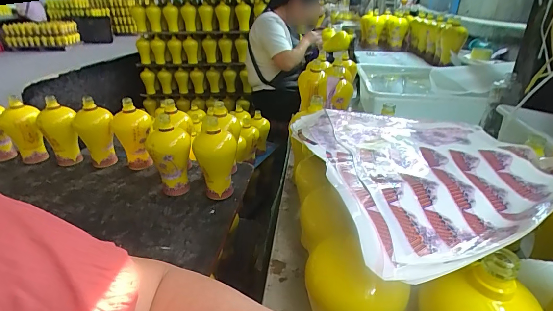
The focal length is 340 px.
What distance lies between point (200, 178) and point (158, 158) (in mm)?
174

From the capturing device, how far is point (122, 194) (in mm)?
879

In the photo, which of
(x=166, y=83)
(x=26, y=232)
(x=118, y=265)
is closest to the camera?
(x=26, y=232)

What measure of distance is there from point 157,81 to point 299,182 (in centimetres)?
191.5

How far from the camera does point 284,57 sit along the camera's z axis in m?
1.33

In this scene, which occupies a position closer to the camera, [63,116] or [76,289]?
[76,289]

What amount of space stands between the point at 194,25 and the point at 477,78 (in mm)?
1427

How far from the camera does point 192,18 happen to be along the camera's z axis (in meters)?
1.78

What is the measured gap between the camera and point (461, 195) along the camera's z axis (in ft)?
1.25

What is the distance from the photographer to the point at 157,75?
2156 mm

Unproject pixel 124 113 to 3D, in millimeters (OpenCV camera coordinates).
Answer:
(-412, -113, 911)

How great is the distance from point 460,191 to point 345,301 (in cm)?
18.4

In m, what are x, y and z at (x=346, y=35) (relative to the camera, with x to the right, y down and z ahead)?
(0.271, -0.467, 1.306)

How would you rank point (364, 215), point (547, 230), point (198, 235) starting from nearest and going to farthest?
point (364, 215) < point (547, 230) < point (198, 235)

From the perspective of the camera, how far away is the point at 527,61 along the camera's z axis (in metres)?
0.84

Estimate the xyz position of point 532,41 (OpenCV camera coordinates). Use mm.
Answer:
(617, -275, 811)

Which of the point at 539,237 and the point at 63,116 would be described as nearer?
the point at 539,237

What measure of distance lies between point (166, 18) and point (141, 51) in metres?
0.29

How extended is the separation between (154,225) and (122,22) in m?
1.34

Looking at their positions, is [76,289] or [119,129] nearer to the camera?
[76,289]

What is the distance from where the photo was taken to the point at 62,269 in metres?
0.23

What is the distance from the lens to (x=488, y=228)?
339 millimetres

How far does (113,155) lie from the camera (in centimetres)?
99.7
